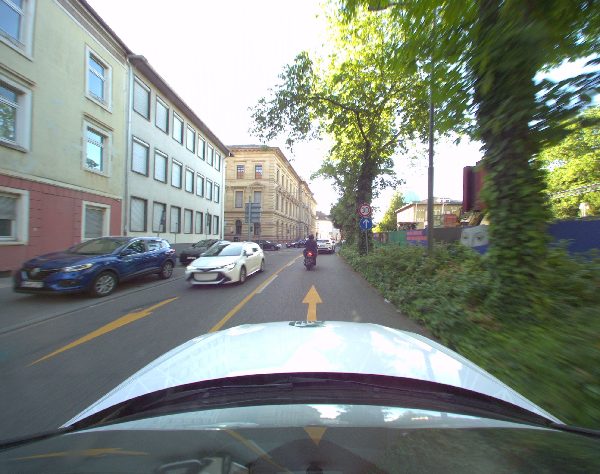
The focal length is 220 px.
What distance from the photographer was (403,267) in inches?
241

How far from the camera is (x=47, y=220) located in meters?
8.70

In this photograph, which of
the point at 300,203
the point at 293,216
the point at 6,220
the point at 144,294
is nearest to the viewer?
the point at 144,294

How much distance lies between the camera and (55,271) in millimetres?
5543

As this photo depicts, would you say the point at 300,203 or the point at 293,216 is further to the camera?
the point at 300,203

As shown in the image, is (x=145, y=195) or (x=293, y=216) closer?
(x=145, y=195)

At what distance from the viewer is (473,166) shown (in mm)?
3239

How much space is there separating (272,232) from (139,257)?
30369 millimetres

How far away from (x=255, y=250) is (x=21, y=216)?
8.19 m

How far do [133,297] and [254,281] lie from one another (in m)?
3.43

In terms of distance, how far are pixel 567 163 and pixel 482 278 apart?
44261 millimetres

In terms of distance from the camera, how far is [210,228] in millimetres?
23151

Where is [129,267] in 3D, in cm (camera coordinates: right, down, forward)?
(-539, 97, 693)

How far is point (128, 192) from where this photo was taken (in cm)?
1272

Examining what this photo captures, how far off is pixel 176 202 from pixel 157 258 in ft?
34.6

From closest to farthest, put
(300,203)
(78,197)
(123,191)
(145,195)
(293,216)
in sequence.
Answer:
(78,197) → (123,191) → (145,195) → (293,216) → (300,203)

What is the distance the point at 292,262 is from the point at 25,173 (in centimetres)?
1170

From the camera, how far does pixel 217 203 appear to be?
24.7m

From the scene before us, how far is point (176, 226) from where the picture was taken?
17517 mm

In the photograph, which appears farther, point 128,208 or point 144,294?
point 128,208

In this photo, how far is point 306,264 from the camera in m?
10.4

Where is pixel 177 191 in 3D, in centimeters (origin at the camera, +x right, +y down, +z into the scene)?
(-975, -336, 1732)

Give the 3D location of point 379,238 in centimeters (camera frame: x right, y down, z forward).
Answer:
(690, 27, 2065)
